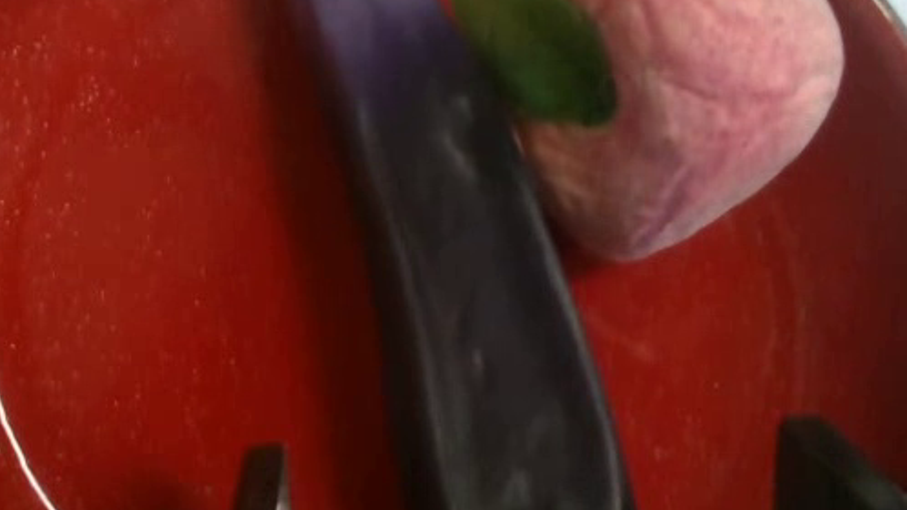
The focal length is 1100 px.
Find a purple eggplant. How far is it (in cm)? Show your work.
Pixel: (470, 336)
Opposite edges: (372, 273), (548, 231)
Size in the image = √((548 − 372)² + (273 − 231)²) = 181 px
Actual size ≈ 3.6 cm
Distance from the camera = focal length × actual size / size in the image = 1100 × 3.6 / 181 = 21.9 cm
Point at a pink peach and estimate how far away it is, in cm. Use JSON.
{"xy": [698, 61], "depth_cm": 20.8}
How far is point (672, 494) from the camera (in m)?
0.241
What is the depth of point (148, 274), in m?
0.238
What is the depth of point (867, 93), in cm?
25.6
